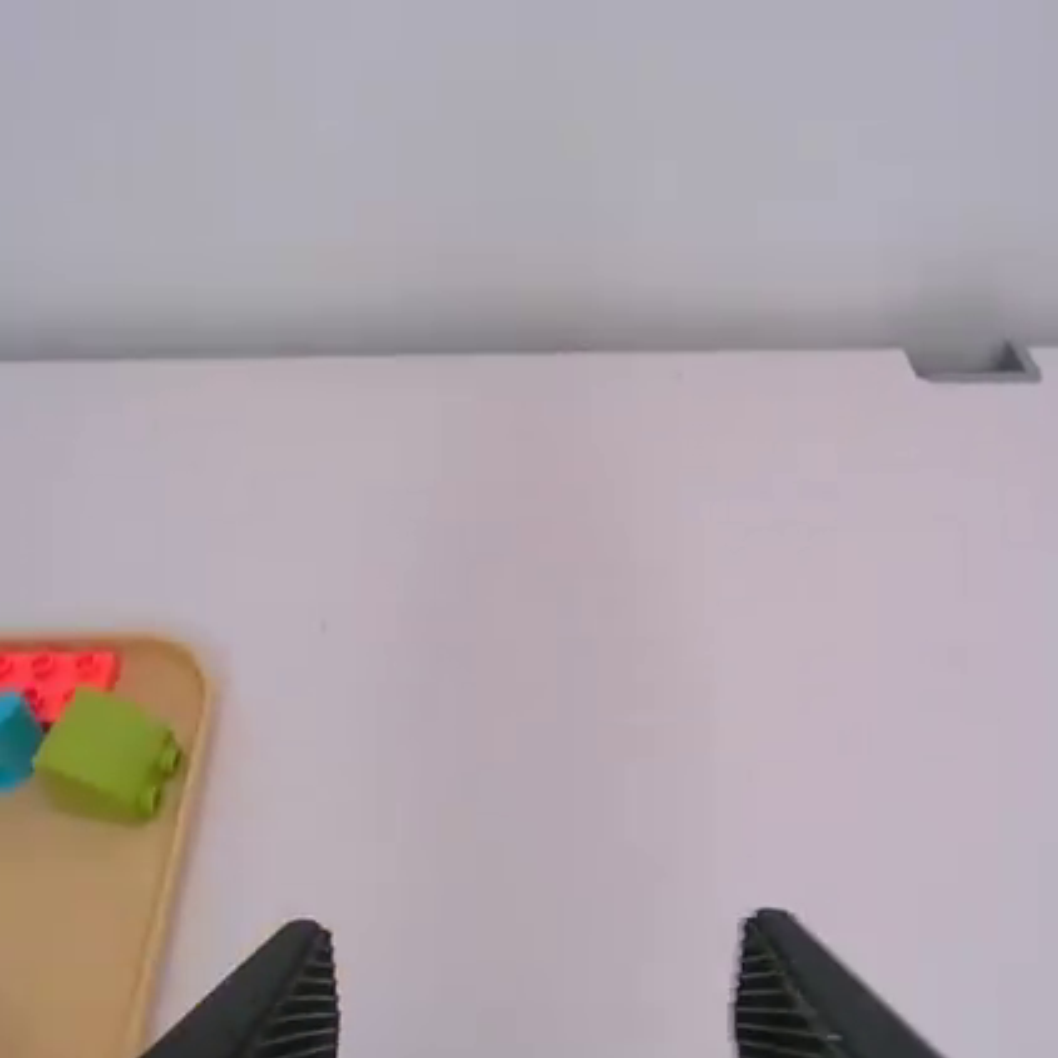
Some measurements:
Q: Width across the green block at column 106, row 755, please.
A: ~0.041 m
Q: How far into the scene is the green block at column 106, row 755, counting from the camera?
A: ~0.317 m
